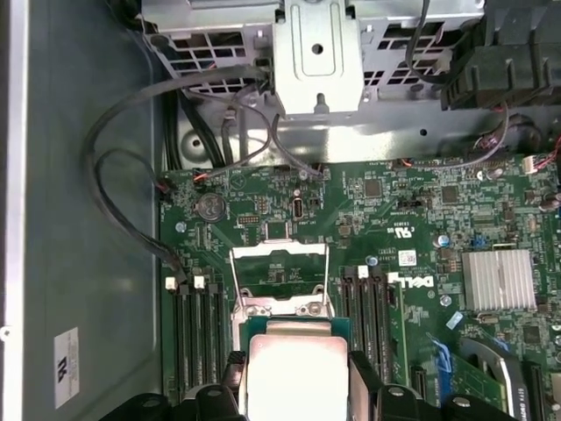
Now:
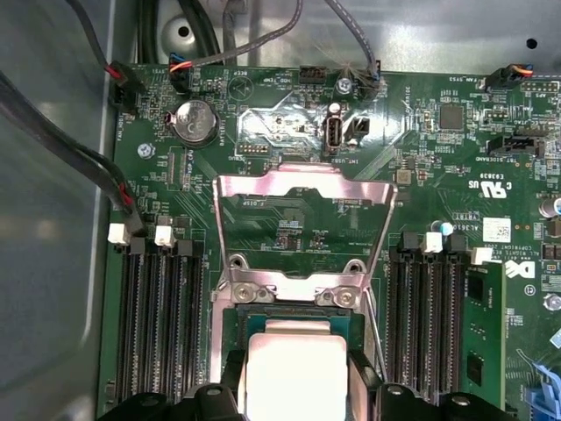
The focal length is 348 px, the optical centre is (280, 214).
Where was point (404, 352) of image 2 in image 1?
[355, 340]
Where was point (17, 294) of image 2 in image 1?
[126, 325]
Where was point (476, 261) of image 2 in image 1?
[389, 281]
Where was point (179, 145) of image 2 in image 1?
[201, 221]
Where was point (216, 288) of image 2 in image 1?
[233, 311]
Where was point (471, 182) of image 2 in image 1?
[388, 229]
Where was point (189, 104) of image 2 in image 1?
[206, 196]
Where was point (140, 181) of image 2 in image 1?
[178, 247]
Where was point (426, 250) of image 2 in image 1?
[359, 276]
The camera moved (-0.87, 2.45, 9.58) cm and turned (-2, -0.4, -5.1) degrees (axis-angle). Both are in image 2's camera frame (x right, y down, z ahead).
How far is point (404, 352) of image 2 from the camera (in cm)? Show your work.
In image 1: (355, 340)
Lens distortion: small
Corrected for the turn = (355, 340) rotated by (2, 0.4, 5.1) degrees = (346, 333)
Shift in x = 346 − 404 = -58 px
Pixels from centre = 346 − 280 = 66 px
Depth = (focal length × move right − pixels from centre × move ahead) ÷ shift = (348 × (-0.87) − 66 × 9.58) ÷ (-58) = (-302.76 − 632.28) ÷ (-58) = -935.04 ÷ (-58) = 16.1 cm
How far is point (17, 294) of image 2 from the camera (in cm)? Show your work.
In image 1: (126, 325)
Lens distortion: small
Corrected for the turn = (126, 325) rotated by (2, 0.4, 5.1) degrees = (122, 298)
Shift in x = 122 − 17 = 105 px
Pixels from centre = 122 − 280 = -158 px
Depth = (focal length × move right − pixels from centre × move ahead) ÷ shift = (348 × (-0.87) − (-158) × 9.58) ÷ 105 = (-302.76 − (-1513.64)) ÷ 105 = 1210.88 ÷ 105 = 11.5 cm
